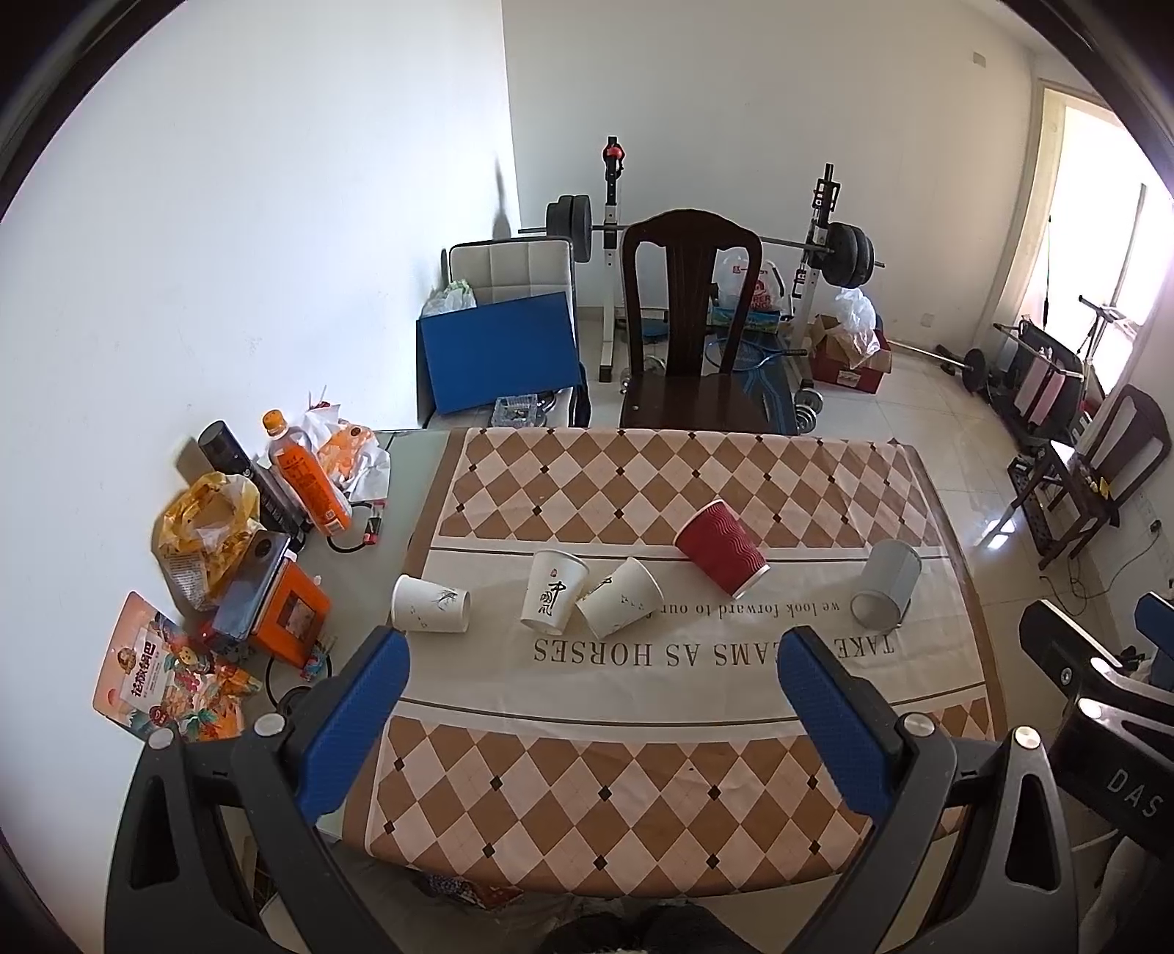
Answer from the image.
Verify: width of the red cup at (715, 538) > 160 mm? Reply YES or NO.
NO
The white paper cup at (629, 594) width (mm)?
63 mm
